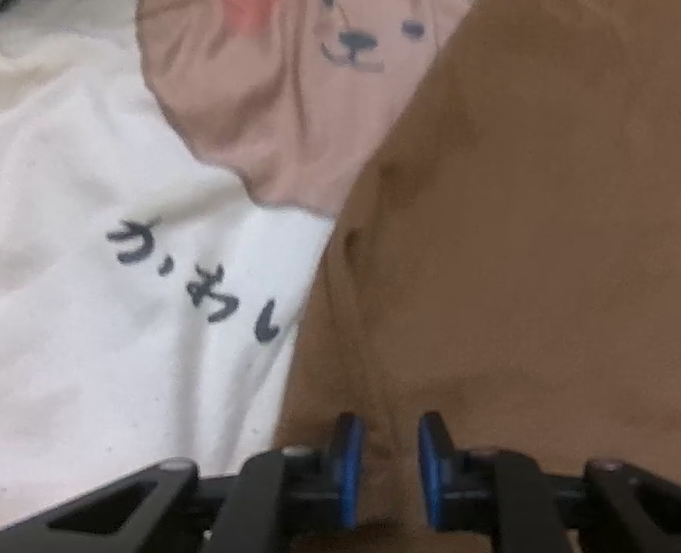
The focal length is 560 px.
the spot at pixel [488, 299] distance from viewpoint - 18.9 centimeters.
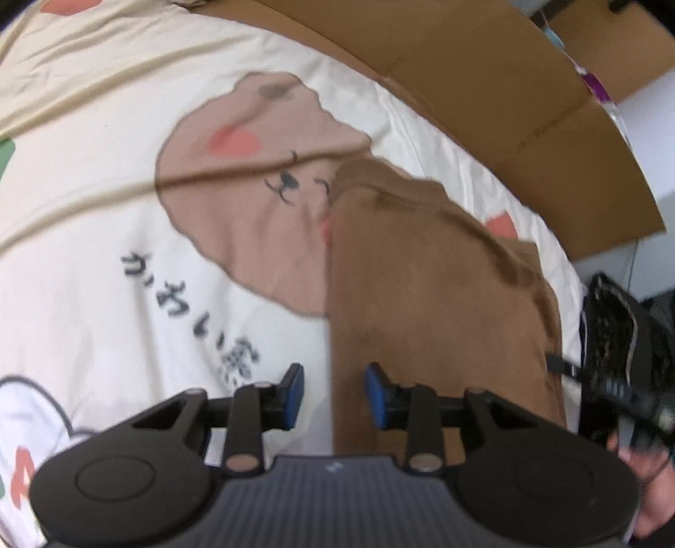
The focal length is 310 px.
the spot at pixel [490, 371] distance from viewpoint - 22.3 centimeters.
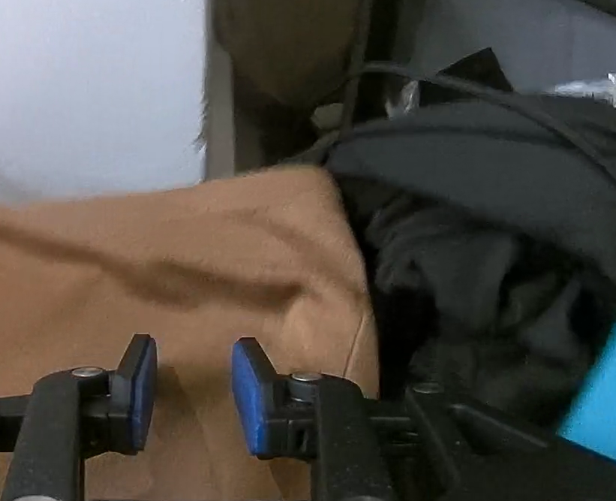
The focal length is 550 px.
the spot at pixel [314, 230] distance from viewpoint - 19.3 centimeters.
